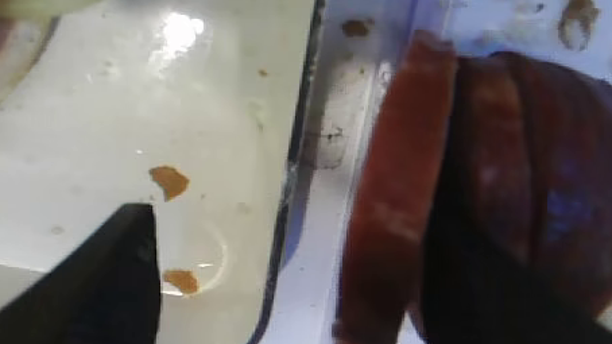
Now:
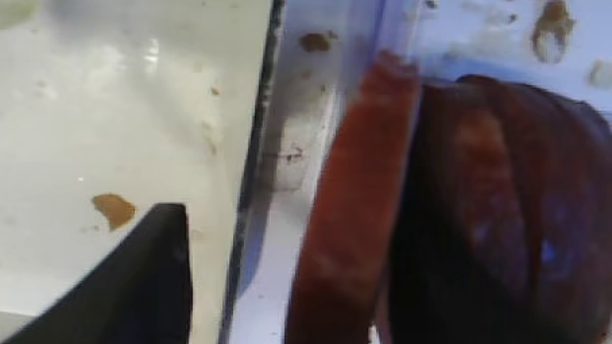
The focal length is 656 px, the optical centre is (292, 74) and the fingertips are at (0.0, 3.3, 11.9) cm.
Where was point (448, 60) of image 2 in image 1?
[480, 44]
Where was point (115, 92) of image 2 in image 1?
[173, 73]
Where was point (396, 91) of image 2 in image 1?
[437, 60]
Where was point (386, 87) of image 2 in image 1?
[428, 57]
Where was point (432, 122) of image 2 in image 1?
[464, 88]
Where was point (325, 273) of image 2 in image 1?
[379, 214]
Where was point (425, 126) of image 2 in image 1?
[460, 91]
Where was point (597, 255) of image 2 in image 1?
[604, 210]
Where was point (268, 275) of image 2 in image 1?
[308, 250]
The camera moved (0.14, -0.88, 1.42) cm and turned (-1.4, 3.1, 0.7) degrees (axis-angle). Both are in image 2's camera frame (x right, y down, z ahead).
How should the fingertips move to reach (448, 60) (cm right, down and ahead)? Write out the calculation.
In image 1: (480, 44)
Lens distortion: small
With the camera's turn undone = (480, 44) rotated by (1.4, -3.1, -0.7) degrees = (442, 26)
Disparity in y = 26 - 60 = -34 px
Pixels from centre = 26 - 74 = -48 px
Depth = (focal length * move down - pixels from centre * move ahead) / disparity = (656 * (-0.88) - (-48) * 1.42) / (-34) = (-577.28 - (-68.16)) / (-34) = -509.12 / (-34) = 15.0 cm
Right of the camera = (x - centre x) * depth / focal length = (448 - 292) * 15.0 / 656 = 3.6 cm
Down from the camera = (y - centre y) * depth / focal length = (60 - 74) * 15.0 / 656 = -0.3 cm
From the fingertips = (right, down, depth) - fingertips = (3.6, -0.3, 15.0) - (0.0, 3.3, 11.9) = (3.6, -3.6, 3.1) cm
Would the fingertips close on that exact spot? no
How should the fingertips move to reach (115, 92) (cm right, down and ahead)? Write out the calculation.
In image 1: (173, 73)
Lens distortion: small
With the camera's turn undone = (173, 73) rotated by (1.4, -3.1, -0.7) degrees = (136, 59)
Disparity in y = 59 - 92 = -33 px
Pixels from centre = 59 - 74 = -15 px
Depth = (focal length * move down - pixels from centre * move ahead) / disparity = (656 * (-0.88) - (-15) * 1.42) / (-33) = (-577.28 - (-21.3)) / (-33) = -555.98 / (-33) = 16.8 cm
Right of the camera = (x - centre x) * depth / focal length = (115 - 292) * 16.8 / 656 = -4.5 cm
Down from the camera = (y - centre y) * depth / focal length = (92 - 74) * 16.8 / 656 = 0.5 cm
From the fingertips = (right, down, depth) - fingertips = (-4.5, 0.5, 16.8) - (0.0, 3.3, 11.9) = (-4.5, -2.8, 4.9) cm
Would the fingertips close on that exact spot? no
